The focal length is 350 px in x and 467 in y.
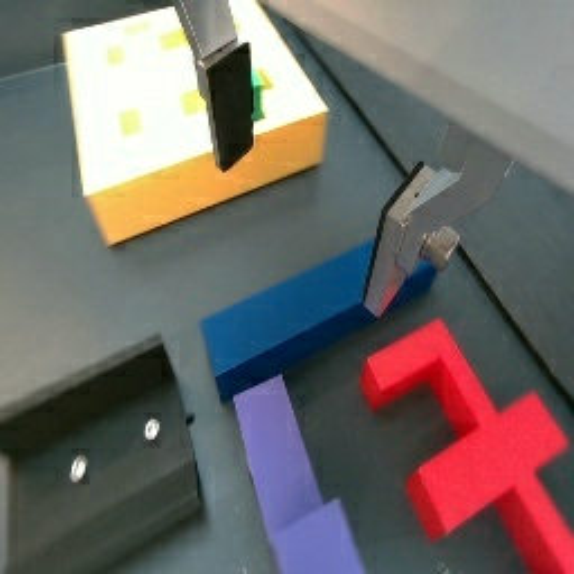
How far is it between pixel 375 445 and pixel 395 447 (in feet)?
0.048

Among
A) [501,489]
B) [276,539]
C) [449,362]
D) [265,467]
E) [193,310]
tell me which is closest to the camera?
[276,539]

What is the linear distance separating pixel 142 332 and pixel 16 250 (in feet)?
0.500

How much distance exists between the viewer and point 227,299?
1.021 ft

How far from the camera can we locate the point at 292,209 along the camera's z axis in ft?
1.185

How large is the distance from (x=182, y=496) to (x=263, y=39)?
374mm

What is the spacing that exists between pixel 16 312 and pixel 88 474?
0.463 feet

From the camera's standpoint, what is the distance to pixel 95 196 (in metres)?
0.295

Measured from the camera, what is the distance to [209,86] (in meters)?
0.142

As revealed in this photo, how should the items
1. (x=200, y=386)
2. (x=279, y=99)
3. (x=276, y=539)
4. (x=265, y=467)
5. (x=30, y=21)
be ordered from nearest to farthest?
(x=276, y=539) < (x=265, y=467) < (x=200, y=386) < (x=279, y=99) < (x=30, y=21)

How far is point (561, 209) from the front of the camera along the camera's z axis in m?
0.281

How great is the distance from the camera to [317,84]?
46.4 cm

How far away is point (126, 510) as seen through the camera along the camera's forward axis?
0.219 meters

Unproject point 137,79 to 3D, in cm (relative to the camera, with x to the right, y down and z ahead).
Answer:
(-15.2, -16.6, 37.0)

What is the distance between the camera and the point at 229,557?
224mm

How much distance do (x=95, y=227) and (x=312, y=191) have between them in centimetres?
22.3

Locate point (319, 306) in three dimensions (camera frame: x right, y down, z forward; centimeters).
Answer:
(2.9, 1.1, 26.6)

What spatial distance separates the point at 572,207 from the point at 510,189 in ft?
0.152

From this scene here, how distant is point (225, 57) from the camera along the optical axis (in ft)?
0.466

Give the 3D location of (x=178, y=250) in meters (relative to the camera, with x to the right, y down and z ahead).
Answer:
(-0.098, -0.026, 0.336)

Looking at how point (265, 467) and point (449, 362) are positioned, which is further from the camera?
point (449, 362)

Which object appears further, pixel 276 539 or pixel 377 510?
pixel 377 510
